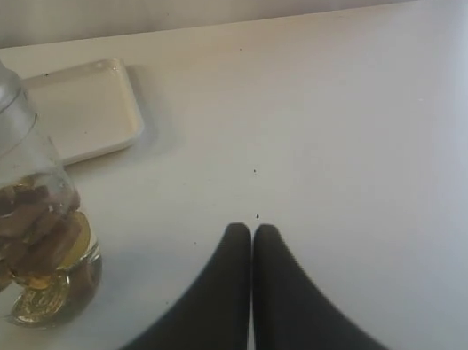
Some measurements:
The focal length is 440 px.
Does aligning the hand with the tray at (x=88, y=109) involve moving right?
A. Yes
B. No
B. No
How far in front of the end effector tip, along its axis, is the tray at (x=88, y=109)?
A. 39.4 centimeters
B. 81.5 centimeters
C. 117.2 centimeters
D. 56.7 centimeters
A. 39.4 centimeters
